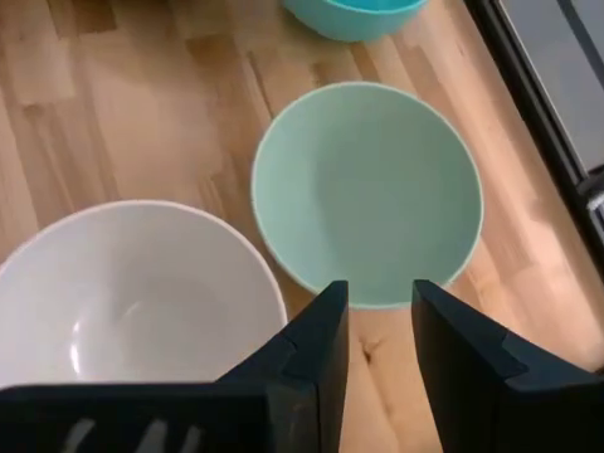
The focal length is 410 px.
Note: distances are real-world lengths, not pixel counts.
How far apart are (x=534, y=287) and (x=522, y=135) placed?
0.146 meters

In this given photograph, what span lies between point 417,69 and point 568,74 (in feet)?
5.104

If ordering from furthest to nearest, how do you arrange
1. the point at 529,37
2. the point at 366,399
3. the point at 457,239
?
1. the point at 529,37
2. the point at 366,399
3. the point at 457,239

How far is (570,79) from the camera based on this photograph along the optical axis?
1.516m

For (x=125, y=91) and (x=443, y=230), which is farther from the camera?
(x=125, y=91)

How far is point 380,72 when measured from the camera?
14.47 inches

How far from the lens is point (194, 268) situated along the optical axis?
268 mm

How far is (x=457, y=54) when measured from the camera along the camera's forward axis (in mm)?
385

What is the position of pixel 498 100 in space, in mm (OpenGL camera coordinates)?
(191, 123, -379)

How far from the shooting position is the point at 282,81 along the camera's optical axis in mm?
351

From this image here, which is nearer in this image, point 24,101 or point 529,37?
point 24,101

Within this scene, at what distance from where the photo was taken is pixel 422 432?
0.296 metres

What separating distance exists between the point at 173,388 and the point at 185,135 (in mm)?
312

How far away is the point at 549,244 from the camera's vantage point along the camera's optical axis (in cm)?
34.9

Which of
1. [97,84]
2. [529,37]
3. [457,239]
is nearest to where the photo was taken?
[457,239]

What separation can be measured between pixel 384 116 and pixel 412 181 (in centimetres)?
5.3

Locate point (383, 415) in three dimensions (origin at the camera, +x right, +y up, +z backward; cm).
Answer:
(6.0, -13.9, -29.6)

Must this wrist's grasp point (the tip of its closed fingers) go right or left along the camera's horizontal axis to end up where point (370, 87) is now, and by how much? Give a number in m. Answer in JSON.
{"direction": "right", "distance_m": 0.024}

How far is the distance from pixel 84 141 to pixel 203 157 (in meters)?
0.083

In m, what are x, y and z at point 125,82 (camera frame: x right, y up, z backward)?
(-0.135, 0.111, -0.331)

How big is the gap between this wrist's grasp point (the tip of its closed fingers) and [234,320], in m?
0.174

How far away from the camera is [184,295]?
283 mm

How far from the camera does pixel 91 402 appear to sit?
37 mm

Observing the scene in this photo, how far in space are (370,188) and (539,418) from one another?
0.284 meters

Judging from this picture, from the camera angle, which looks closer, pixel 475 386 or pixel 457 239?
pixel 475 386

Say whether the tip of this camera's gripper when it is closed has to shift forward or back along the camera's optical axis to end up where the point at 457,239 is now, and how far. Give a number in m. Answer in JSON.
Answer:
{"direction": "forward", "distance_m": 0.161}

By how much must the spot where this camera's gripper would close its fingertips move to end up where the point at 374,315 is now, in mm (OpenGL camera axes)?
(34, -49, -206)
